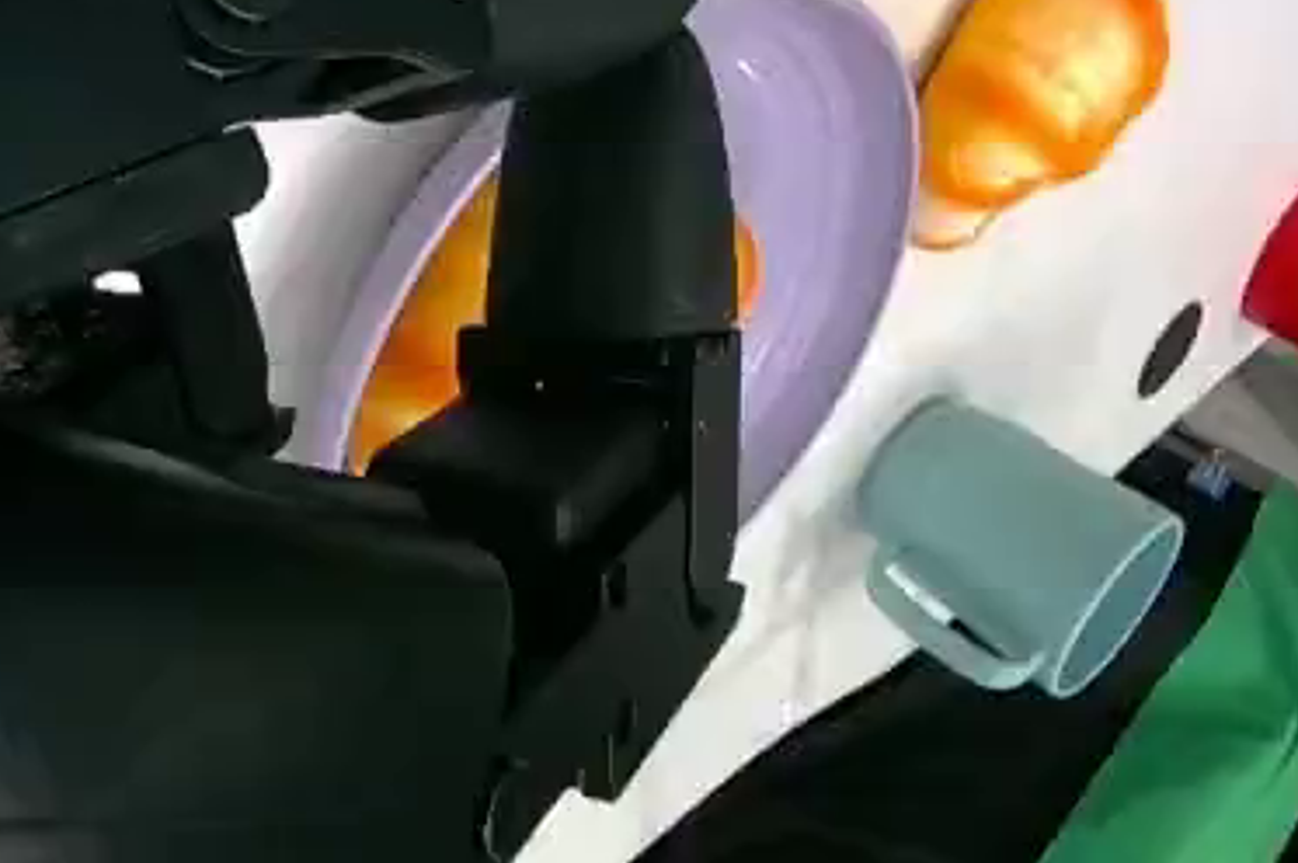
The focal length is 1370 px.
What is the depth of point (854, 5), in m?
0.322
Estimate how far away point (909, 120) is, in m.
0.360
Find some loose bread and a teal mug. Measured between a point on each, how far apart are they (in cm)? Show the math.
Loose bread: pixel (1049, 116), depth: about 39.3 cm
Teal mug: pixel (1014, 548), depth: about 47.1 cm
Difference across the image: about 14.2 cm
Depth difference = 47.1 - 39.3 = 7.8 cm
Distance = sqrt(difference across the image^2 + depth difference^2) = sqrt(14.2^2 + 7.8^2) = 16.2 cm
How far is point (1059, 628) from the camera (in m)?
0.453
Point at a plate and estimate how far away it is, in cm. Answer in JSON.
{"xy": [826, 238], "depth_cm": 38.7}
